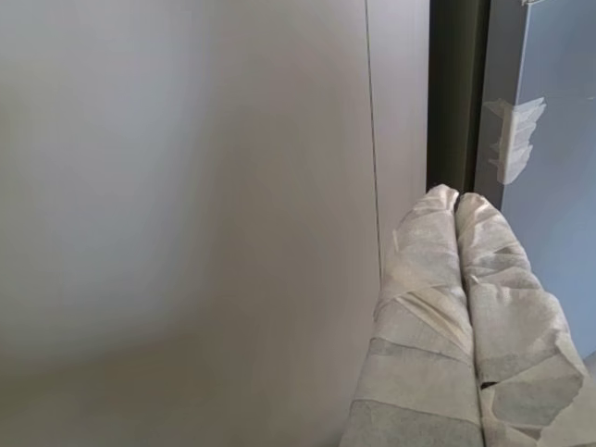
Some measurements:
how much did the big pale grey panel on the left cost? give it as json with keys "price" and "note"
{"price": null, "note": "can't tell the price from a photo"}
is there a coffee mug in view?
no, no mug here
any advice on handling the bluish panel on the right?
go gently around its edge so you don't pull off or snag the whitish bit stuck there.
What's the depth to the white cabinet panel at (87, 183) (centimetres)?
Along the camera's viewing axis, the white cabinet panel at (87, 183) is 49.1 centimeters out.
